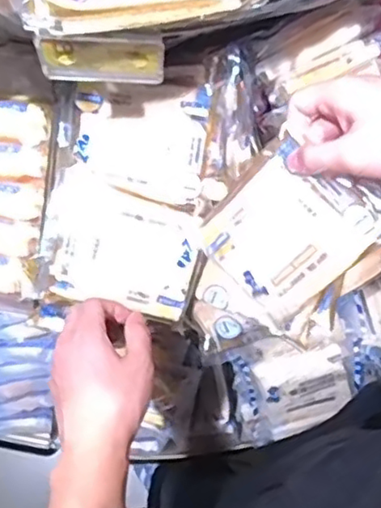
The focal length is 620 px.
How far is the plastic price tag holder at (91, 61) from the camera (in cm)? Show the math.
Edges: (38, 58), (164, 61)
Real span: about 8.1 cm
Span in the image = sqrt((164 - 38)^2 + (61 - 58)^2) = 126 px
Depth = focal length * real span / span in the image = 620 * 8.1 / 126 = 39.9 cm
